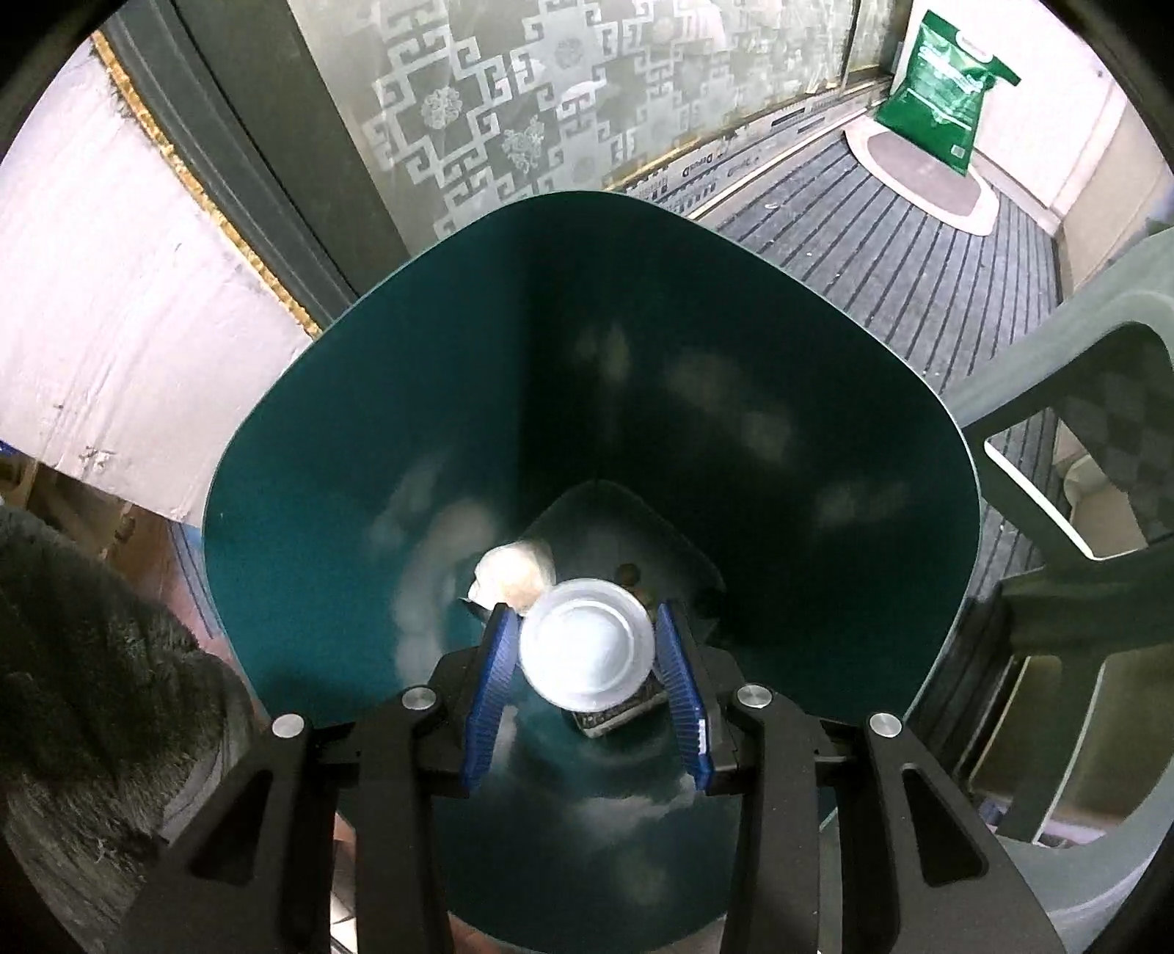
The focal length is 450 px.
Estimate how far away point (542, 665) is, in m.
0.116
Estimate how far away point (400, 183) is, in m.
0.207
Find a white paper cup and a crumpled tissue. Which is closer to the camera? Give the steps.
White paper cup: at (587, 643), depth ≈ 11.9 cm
Crumpled tissue: at (513, 574), depth ≈ 36.3 cm
Comparison: 11.9 < 36.3
Closer to the camera: white paper cup
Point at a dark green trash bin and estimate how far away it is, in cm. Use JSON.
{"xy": [310, 441], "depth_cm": 15.9}
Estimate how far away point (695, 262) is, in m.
0.156
